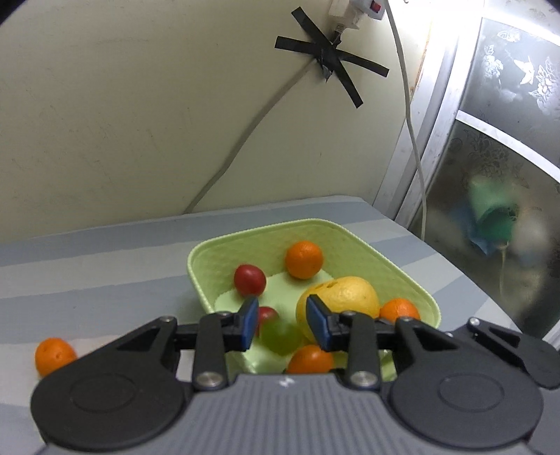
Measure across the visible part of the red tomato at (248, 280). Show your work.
Actual size ~ 2.9 cm
Endpoints: (233, 280), (266, 280)
Apparent size = 266 - 233 = 33 px
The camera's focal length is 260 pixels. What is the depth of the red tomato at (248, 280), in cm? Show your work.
Distance from the camera = focal length * actual size / apparent size = 260 * 2.9 / 33 = 22.8 cm
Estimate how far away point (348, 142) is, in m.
0.44
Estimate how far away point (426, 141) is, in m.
0.49
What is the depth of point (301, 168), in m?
0.43
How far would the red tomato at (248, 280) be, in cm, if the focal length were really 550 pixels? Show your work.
Distance from the camera = focal length * actual size / apparent size = 550 * 2.9 / 33 = 48.3 cm
